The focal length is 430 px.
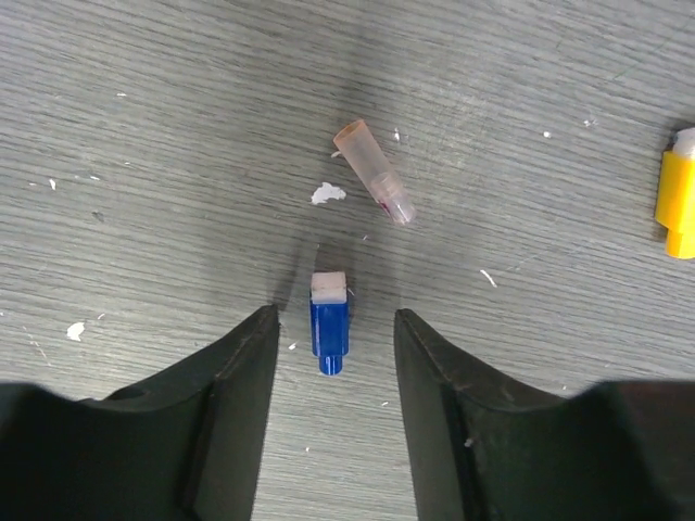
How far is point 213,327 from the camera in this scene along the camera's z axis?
0.515 ft

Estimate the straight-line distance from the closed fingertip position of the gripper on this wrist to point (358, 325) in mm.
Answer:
14

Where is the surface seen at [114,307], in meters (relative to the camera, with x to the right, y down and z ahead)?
(-0.081, 0.015, 0.151)

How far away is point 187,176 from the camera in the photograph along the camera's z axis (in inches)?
5.04

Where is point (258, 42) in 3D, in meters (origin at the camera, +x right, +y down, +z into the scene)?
(-0.022, -0.058, 0.111)

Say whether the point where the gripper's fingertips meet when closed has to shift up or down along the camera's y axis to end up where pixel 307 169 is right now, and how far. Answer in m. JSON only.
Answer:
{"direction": "up", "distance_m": 0.047}

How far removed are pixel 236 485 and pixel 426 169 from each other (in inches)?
3.87

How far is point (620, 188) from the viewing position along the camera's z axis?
13.6cm

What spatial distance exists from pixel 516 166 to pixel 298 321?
0.091 meters

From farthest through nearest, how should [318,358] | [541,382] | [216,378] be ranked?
[541,382] → [318,358] → [216,378]

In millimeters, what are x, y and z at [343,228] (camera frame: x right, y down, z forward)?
(1, -12, 139)

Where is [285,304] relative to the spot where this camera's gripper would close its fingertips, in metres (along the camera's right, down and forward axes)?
(-0.018, -0.004, 0.004)

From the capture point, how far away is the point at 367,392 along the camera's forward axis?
0.581 ft

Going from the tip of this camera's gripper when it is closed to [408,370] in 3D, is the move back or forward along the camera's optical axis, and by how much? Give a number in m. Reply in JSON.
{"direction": "back", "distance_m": 0.039}

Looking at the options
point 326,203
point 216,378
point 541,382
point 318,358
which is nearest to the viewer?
point 216,378

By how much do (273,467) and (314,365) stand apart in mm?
67

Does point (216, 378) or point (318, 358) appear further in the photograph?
point (318, 358)

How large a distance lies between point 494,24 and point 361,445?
0.560 ft

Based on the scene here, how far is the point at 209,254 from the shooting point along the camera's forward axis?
14.2 cm

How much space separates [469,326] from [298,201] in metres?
0.081

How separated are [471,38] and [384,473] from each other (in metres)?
0.187

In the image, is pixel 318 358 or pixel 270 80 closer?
pixel 270 80

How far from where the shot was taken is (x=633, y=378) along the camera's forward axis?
17.9 cm

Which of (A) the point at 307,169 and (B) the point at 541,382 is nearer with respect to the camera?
(A) the point at 307,169

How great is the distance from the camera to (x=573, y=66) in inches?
4.61

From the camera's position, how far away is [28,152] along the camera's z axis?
0.402ft

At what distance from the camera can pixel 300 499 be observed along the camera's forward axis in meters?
0.214
